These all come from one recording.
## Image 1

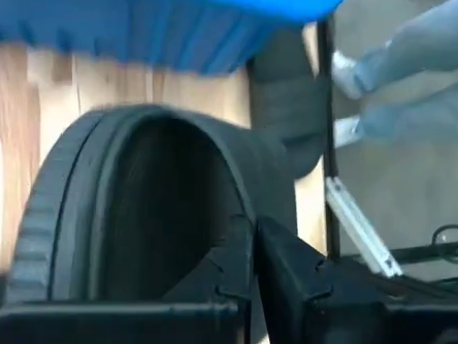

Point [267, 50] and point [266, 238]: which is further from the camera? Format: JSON {"result": "point [267, 50]"}
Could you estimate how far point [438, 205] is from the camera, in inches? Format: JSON {"result_in": 59.0}
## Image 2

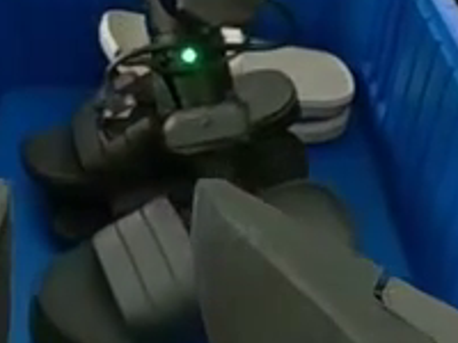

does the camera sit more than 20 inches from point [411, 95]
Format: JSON {"result": true}
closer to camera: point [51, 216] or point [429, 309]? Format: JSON {"result": "point [429, 309]"}
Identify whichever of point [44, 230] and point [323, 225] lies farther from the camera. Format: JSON {"result": "point [44, 230]"}
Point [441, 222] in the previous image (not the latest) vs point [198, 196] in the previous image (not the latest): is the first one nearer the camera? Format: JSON {"result": false}
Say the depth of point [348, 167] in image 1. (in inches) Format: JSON {"result_in": 53.5}
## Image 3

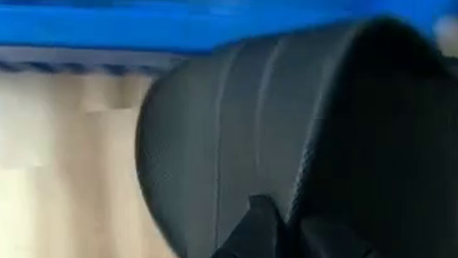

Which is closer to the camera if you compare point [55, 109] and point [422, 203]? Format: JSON {"result": "point [422, 203]"}
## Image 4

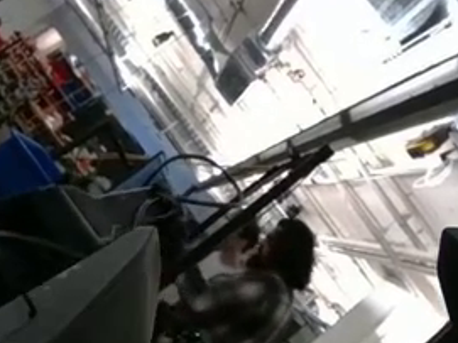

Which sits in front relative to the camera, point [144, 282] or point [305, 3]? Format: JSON {"result": "point [144, 282]"}
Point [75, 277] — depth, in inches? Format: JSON {"result_in": 3.2}
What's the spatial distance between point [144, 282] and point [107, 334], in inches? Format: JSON {"result_in": 0.6}
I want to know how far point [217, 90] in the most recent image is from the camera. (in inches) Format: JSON {"result_in": 227.9}
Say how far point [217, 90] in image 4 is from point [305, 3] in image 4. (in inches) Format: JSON {"result_in": 81.1}
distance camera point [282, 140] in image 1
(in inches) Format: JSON {"result_in": 15.9}
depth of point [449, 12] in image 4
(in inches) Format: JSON {"result_in": 93.7}
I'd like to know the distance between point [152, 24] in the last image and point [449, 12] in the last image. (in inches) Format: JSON {"result_in": 155.0}
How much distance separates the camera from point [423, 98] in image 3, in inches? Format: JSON {"result_in": 6.0}
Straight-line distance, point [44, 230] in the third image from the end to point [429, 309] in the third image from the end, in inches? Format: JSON {"result_in": 25.4}
